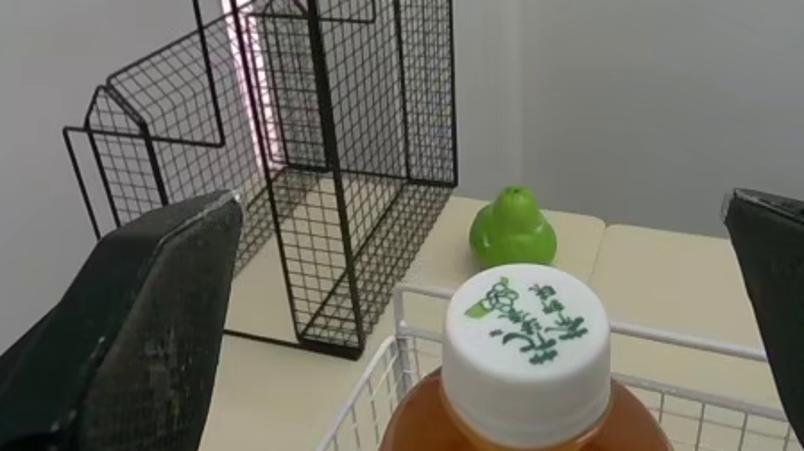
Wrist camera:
the white bottle cap physical width: 27 mm
